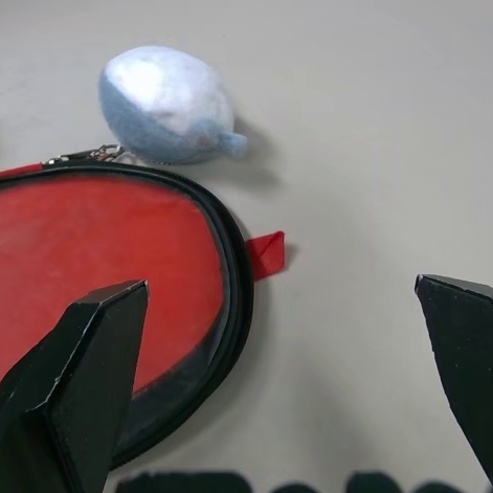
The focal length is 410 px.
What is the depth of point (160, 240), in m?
0.213
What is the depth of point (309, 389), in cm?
17.8
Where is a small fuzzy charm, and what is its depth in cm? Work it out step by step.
Pixel: (163, 99)
Endpoints: (103, 112), (228, 97)
Apparent size = sqrt((228 - 103)**2 + (112 - 97)**2) = 126 px
Real size ~ 7.1 cm
Distance from the camera = focal length * real size / apparent size = 410 * 7.1 / 126 = 23.1 cm
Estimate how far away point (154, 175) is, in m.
0.231
